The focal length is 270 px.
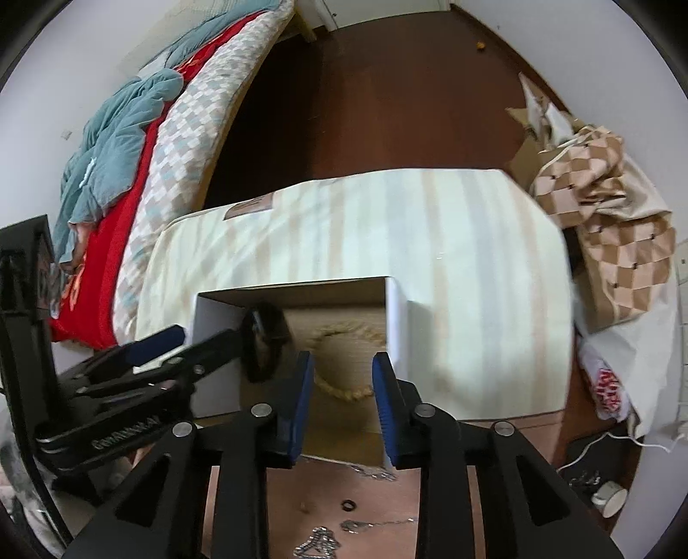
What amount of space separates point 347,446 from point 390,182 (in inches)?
10.15

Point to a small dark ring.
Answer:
(347, 505)

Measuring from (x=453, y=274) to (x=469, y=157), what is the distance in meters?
0.718

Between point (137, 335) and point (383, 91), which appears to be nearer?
point (137, 335)

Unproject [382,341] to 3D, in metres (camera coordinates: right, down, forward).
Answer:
(0.034, 0.041, 0.217)

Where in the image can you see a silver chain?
(366,525)

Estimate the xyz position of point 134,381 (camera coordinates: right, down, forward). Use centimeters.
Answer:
(-10.3, 4.4, 9.6)

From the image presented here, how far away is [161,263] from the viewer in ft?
1.191

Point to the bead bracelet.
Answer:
(344, 366)

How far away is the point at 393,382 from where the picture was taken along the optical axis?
0.311 feet

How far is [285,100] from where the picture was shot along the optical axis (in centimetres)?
108.9

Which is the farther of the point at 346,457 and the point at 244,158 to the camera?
the point at 244,158

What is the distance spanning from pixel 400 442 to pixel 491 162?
2.908ft

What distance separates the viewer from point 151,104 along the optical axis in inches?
17.78

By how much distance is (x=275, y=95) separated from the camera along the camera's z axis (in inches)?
44.76

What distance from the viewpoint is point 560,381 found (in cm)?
15.5

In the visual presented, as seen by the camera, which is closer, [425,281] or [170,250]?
[425,281]

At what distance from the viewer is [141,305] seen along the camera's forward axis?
362 mm

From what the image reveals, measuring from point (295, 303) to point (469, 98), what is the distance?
42.00 inches

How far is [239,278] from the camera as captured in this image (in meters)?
0.282
